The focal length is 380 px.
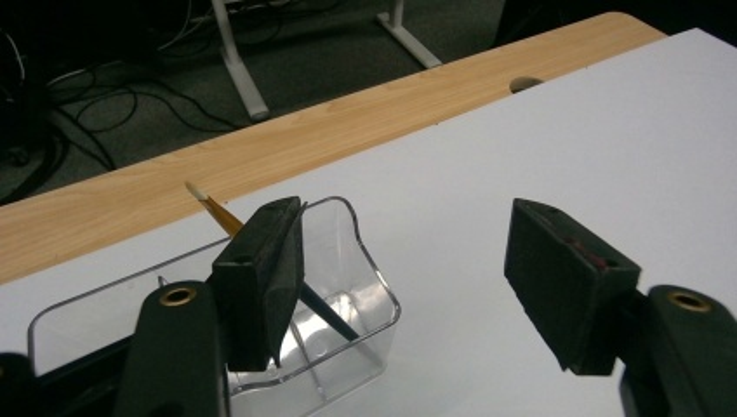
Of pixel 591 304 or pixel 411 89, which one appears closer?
pixel 591 304

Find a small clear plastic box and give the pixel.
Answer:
(369, 261)

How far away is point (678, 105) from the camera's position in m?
0.384

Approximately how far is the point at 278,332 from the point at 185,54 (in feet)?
6.094

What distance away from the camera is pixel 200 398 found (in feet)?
0.157

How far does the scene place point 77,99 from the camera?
1.429 m

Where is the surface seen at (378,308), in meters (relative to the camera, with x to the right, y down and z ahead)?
(0.005, 0.050, 0.189)

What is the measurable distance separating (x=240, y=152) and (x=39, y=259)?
17.7 centimetres

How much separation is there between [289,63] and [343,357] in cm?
161.6

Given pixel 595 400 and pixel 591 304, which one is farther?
pixel 595 400

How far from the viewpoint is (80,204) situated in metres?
0.320

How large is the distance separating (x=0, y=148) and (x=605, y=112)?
1706mm

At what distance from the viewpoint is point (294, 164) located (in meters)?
0.352

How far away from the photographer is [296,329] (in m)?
0.238

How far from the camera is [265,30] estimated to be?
1740 millimetres

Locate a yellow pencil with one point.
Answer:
(219,214)

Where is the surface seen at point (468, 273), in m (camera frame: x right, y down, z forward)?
(0.071, 0.046, 0.268)

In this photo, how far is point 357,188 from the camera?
311 mm

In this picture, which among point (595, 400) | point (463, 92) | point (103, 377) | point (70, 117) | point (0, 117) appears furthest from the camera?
point (70, 117)
